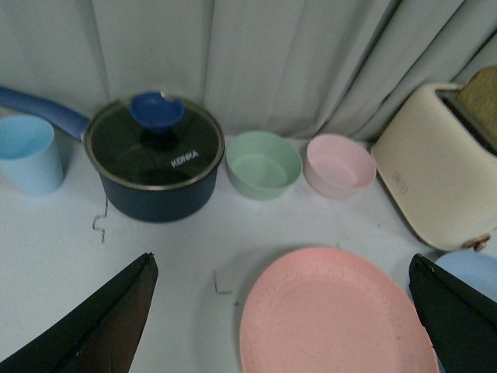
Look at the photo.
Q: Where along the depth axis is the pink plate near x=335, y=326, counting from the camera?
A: 36.9 centimeters
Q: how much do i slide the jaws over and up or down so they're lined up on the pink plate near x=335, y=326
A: right by 9.5 centimeters, down by 25.6 centimeters
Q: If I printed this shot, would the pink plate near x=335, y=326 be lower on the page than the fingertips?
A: yes
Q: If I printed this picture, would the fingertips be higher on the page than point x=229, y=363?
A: yes
